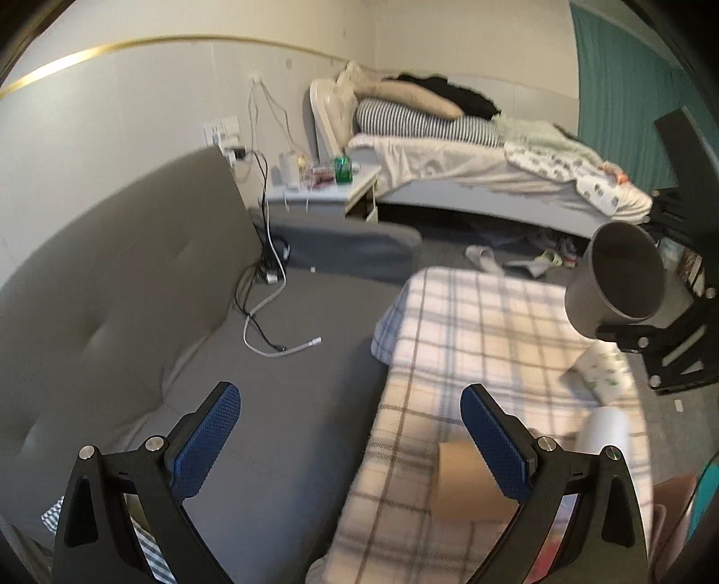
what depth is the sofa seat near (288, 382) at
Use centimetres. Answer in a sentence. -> Looking through the camera, the sofa seat near (288, 382) is about 56.4 cm away.
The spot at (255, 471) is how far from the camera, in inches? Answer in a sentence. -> The estimated depth of the spot at (255, 471) from the camera is 16.5 in.
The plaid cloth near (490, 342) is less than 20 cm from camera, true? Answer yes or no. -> No.
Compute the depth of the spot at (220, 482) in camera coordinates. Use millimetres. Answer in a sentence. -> In camera coordinates, the spot at (220, 482) has a depth of 397 mm.
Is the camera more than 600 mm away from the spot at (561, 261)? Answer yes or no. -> Yes.
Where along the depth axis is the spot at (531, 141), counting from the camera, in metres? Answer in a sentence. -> The distance between the lens and the spot at (531, 141) is 1.278 m.
